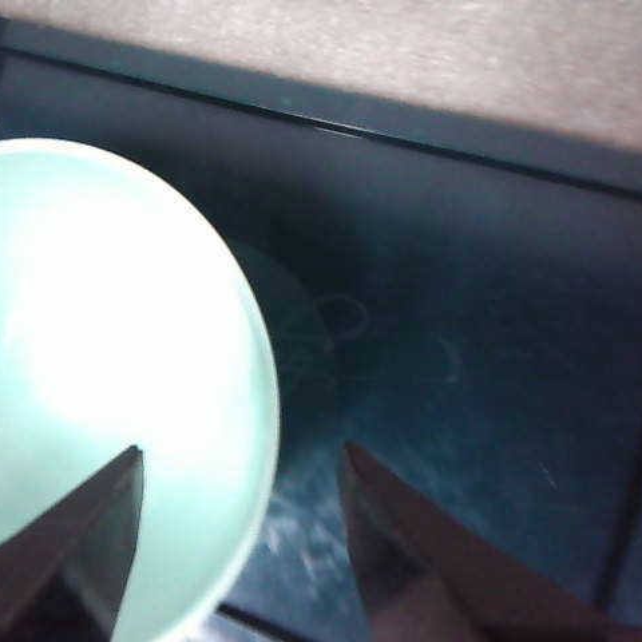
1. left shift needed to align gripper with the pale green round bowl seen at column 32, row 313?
Yep.
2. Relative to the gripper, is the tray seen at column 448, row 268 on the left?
Nope.
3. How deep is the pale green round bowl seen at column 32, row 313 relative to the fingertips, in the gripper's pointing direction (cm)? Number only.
7.3
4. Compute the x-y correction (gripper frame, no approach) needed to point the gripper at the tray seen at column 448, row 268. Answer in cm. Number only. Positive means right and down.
(5.7, -2.5)
